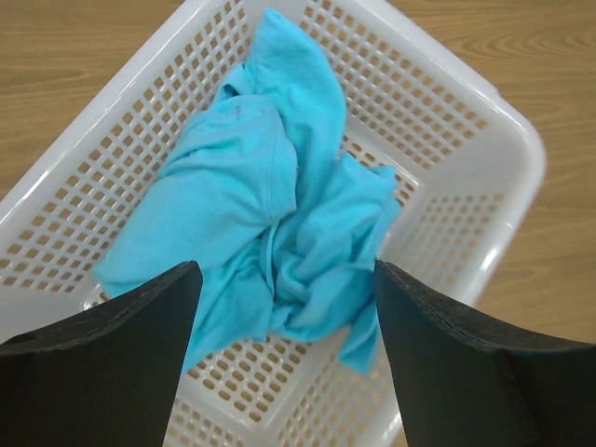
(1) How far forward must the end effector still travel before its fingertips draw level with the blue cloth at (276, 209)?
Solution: 8.9 cm
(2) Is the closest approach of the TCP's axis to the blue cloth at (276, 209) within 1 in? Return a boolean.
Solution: false
